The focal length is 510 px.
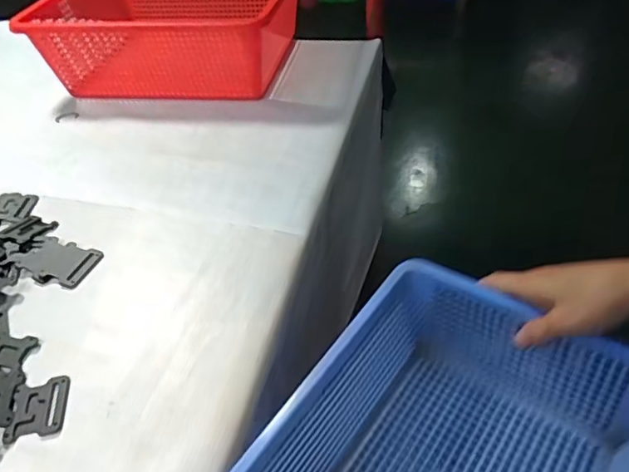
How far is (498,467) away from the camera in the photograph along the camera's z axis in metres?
0.430

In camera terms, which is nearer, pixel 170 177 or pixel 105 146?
pixel 170 177

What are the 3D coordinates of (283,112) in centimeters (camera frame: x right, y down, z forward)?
(-4.5, -18.0, 74.8)

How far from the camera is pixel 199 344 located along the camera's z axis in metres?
0.452

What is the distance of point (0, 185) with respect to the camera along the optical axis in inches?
26.65

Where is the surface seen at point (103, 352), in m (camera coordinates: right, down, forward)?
(-0.186, 0.103, 0.456)

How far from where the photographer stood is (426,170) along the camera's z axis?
202.6cm

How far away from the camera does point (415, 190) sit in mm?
1879

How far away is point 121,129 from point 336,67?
18.07 inches

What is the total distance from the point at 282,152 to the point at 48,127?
1.239ft

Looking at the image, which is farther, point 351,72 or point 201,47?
point 351,72

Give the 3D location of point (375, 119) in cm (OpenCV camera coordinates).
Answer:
(13.2, -25.4, 111.2)

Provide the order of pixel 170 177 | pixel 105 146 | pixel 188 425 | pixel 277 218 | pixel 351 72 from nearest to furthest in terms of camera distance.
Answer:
pixel 188 425, pixel 277 218, pixel 170 177, pixel 105 146, pixel 351 72

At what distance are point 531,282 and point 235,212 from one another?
319 millimetres

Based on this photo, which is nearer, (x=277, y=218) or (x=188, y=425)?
(x=188, y=425)

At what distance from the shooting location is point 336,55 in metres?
0.976

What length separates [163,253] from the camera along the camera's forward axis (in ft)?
1.785

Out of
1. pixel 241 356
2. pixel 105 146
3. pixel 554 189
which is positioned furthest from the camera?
pixel 554 189

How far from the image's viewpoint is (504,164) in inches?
59.57

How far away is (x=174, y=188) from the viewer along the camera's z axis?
0.635m

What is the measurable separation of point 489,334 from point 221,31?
501 mm

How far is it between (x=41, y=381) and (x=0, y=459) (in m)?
0.066

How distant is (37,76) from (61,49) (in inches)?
6.04
